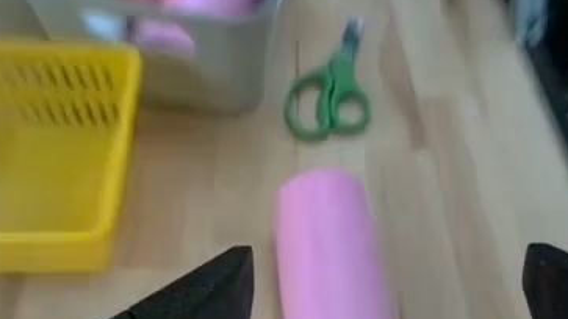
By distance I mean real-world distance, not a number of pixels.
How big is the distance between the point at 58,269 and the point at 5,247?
0.123 ft

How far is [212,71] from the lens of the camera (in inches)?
11.62

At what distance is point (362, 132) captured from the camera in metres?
0.325

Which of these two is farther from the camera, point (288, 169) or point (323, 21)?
point (323, 21)

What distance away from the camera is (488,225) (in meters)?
0.286

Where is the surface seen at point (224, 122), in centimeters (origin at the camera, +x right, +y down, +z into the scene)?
(-3.6, -2.3, 32.3)

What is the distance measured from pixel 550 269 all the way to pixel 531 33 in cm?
36.1

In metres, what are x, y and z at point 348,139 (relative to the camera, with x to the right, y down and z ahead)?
(0.041, -0.012, 0.320)

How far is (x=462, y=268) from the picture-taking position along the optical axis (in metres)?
0.269

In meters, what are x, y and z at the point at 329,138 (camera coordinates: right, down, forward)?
(0.030, -0.013, 0.320)

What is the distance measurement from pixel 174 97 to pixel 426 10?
0.223 meters

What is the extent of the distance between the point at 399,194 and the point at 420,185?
1.6 centimetres

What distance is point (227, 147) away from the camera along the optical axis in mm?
312

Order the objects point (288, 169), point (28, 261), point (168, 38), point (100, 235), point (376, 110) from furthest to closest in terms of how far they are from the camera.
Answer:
point (376, 110) > point (288, 169) > point (168, 38) > point (28, 261) > point (100, 235)

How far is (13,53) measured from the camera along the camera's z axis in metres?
0.274

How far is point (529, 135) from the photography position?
1.091 feet

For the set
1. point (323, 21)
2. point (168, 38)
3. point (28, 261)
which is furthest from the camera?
point (323, 21)

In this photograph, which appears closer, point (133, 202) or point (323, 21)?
point (133, 202)

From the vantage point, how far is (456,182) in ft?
0.999

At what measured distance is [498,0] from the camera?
0.427m

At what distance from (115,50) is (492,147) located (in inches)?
9.23

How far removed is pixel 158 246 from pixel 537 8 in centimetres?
34.2

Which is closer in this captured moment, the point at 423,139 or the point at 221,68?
the point at 221,68
